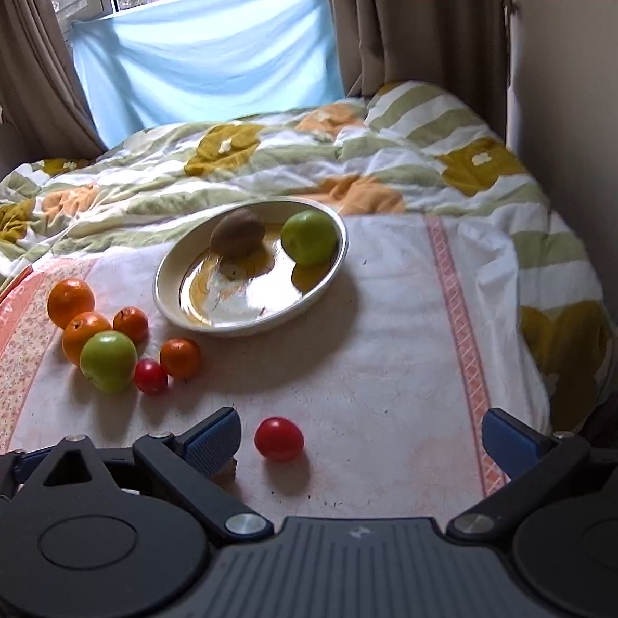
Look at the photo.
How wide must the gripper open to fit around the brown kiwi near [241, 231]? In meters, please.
The brown kiwi near [241, 231]: about 0.059m.
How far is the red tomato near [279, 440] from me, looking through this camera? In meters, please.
About 0.246m from the camera.
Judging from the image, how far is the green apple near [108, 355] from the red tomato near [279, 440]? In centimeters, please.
It comes to 17.4cm.
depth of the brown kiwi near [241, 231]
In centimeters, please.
38.5cm from the camera.
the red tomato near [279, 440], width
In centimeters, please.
I'd estimate 3.3cm.
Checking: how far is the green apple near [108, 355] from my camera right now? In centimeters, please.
Its depth is about 28.4cm.
